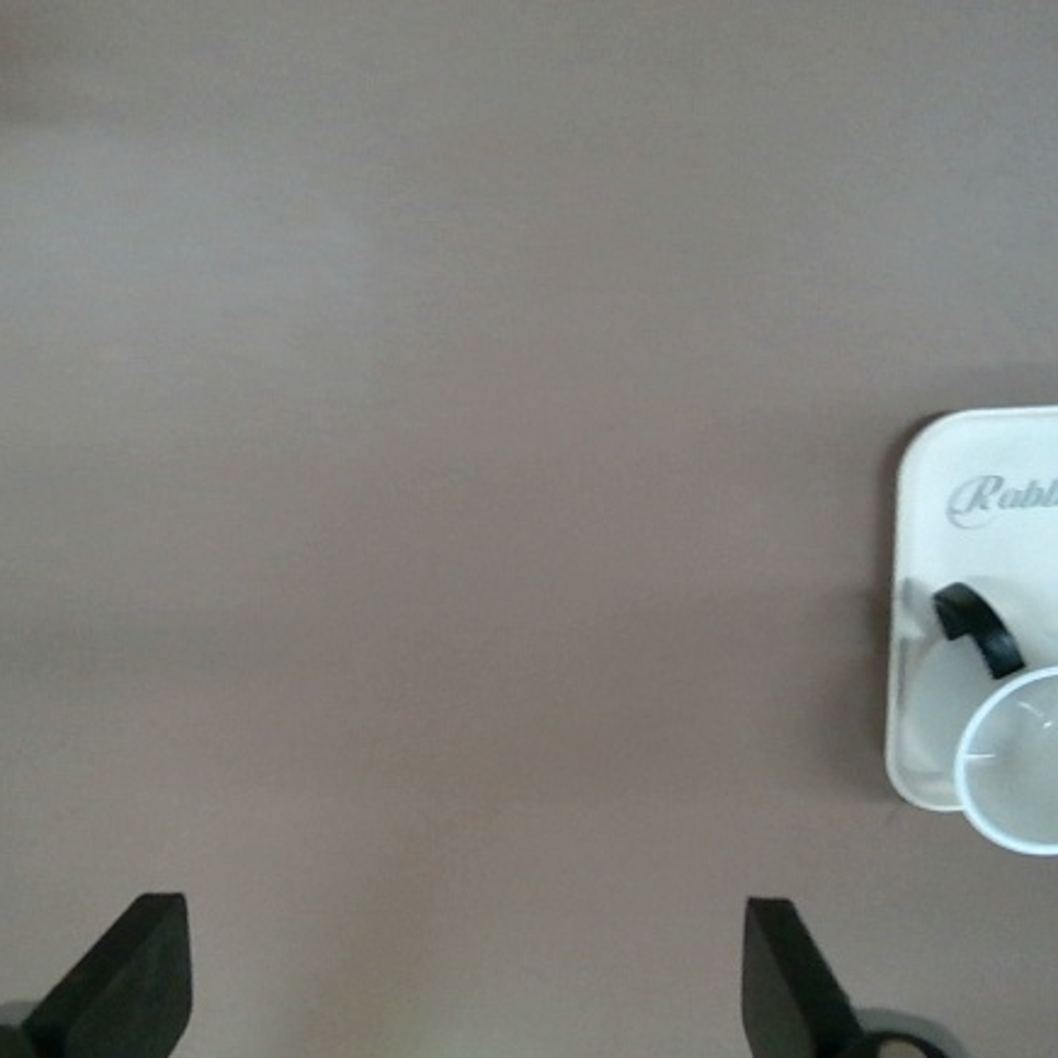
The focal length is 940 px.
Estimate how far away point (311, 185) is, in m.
0.464
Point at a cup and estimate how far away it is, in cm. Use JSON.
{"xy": [1054, 741], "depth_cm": 50.9}
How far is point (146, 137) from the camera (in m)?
0.463
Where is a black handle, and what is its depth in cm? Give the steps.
Position in the image: (962, 607)
Opposite edges: (939, 592), (1018, 671)
Span in the image = √((1018 − 939)² + (671 − 592)²) = 112 px
Actual span ≈ 5.2 cm
Distance from the camera = focal length × actual span ÷ span in the image = 940 × 5.2 ÷ 112 = 43.6 cm
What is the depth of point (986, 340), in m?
0.466
